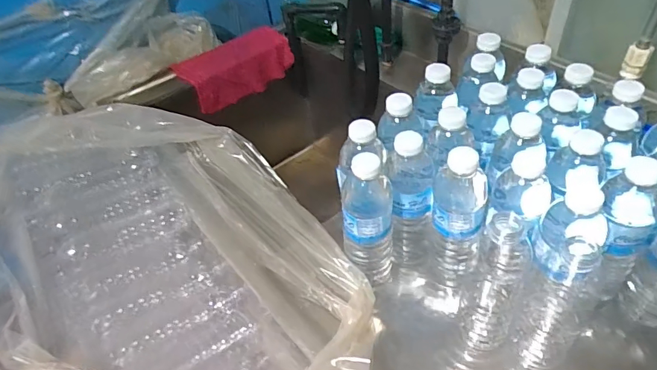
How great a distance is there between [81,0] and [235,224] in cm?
73.7

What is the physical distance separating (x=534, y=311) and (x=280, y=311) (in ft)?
1.03

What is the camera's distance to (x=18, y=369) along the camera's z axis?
1.626 ft

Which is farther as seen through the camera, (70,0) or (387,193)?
(70,0)

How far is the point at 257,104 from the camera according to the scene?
1098 mm

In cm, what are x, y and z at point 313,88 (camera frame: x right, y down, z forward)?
(-3.9, -25.6, 121.2)

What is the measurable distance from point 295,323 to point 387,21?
662mm

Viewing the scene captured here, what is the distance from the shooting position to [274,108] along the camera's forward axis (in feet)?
3.80

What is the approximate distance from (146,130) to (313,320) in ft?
1.33

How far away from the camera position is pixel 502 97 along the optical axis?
55.3cm

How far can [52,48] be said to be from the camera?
1.10 meters

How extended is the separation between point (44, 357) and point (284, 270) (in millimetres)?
291

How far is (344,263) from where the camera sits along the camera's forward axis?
1.932 feet

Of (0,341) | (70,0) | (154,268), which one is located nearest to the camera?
(0,341)

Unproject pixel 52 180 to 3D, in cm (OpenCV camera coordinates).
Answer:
(-43.9, -0.7, 72.8)

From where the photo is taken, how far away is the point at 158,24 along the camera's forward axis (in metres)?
1.17

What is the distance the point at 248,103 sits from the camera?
107.1cm

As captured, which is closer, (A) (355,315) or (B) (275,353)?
(A) (355,315)

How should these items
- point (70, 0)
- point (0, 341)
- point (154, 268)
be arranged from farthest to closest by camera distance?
point (70, 0), point (154, 268), point (0, 341)

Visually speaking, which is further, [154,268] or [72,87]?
[72,87]

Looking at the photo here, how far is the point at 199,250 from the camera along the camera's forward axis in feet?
2.50

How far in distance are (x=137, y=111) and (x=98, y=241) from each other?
232 millimetres

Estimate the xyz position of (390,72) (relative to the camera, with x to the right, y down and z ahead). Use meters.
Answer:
(0.135, -0.246, 1.000)
